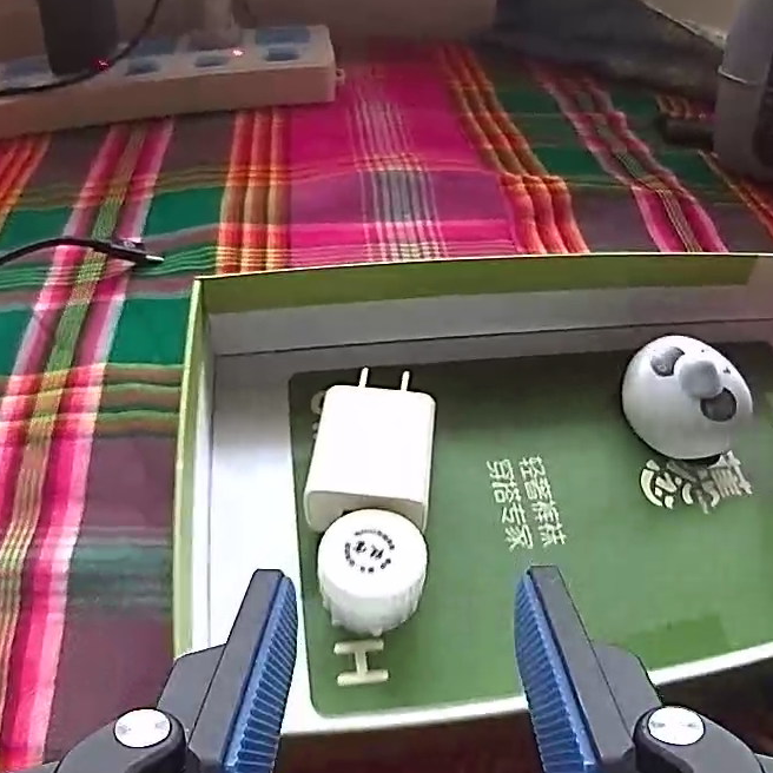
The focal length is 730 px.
- Write the position of the power strip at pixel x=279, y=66 relative to the camera as x, y, z, in metres, using the axes x right, y up, z forward.
= -0.068, 0.189, 0.375
- Roughly where is the white round gadget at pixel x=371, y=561 relative to the camera, in metres? Use x right, y up, z forward for the axes and give x, y, z.
= -0.007, -0.039, 0.175
